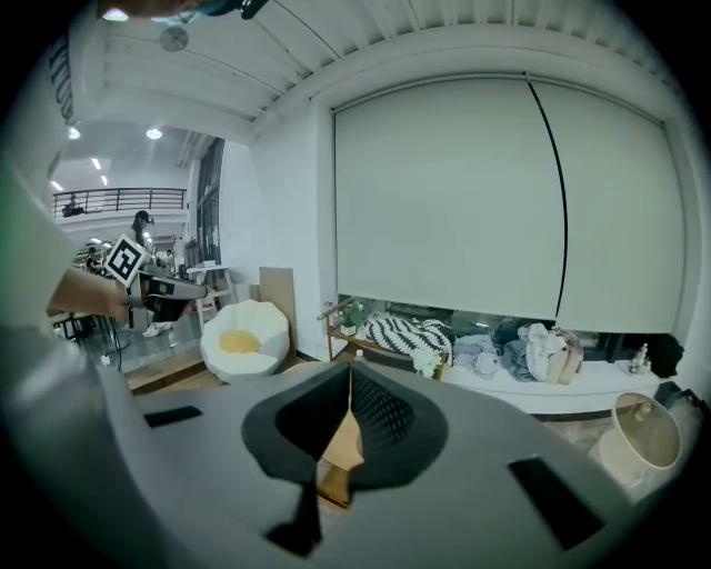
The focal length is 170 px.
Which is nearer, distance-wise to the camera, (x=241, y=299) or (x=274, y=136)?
(x=274, y=136)

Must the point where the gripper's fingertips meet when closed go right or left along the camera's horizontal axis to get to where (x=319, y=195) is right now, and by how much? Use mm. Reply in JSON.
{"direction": "left", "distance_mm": 264}

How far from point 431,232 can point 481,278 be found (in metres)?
0.448

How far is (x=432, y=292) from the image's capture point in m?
1.117

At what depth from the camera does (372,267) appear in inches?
52.30

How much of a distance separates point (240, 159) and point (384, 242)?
249.2cm

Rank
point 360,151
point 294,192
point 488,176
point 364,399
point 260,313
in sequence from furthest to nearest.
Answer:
point 260,313, point 294,192, point 360,151, point 488,176, point 364,399

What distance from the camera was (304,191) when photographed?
130.4cm

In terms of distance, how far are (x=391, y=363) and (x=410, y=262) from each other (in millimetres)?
712

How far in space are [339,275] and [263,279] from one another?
0.952 meters

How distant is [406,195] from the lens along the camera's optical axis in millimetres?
1095

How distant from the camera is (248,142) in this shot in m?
1.624

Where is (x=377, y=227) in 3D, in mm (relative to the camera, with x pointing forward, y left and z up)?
(1253, -188, 425)

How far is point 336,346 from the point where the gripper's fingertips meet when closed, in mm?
1424

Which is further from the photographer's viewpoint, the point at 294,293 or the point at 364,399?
the point at 294,293

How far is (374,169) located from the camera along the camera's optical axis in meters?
1.172

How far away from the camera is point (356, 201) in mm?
1308

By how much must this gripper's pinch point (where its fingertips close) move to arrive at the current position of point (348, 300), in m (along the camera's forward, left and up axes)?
(1.103, 0.025, -0.078)

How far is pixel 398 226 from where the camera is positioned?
116.8 centimetres

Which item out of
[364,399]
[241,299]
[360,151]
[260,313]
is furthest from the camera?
[241,299]

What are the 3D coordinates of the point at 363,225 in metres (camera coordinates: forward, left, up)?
(1.308, -0.090, 0.461)

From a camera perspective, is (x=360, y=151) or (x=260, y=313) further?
(x=260, y=313)

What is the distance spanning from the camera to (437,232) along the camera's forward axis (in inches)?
40.81

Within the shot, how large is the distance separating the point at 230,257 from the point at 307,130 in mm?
2133

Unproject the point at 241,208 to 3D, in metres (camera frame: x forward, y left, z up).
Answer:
(1.943, 1.508, 1.009)

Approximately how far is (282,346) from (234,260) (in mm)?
1677

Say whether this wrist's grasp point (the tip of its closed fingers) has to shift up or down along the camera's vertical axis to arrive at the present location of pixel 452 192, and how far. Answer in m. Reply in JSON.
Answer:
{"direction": "up", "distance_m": 0.641}
